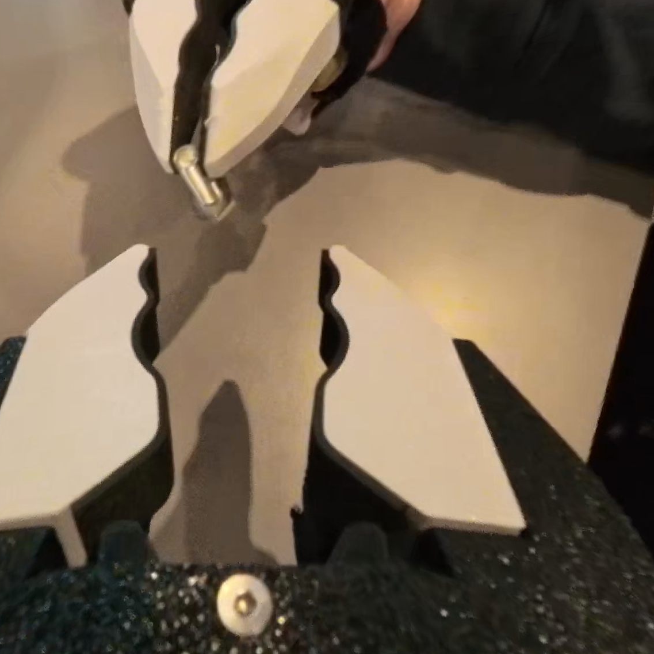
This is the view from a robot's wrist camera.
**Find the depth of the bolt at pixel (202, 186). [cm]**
11.9 cm

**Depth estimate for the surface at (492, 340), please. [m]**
0.247 m

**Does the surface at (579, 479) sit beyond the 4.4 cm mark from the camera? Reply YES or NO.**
YES

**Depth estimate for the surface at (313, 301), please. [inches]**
9.3 in

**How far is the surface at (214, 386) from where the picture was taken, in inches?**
8.4 in

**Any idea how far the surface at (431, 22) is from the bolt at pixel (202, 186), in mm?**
165 mm

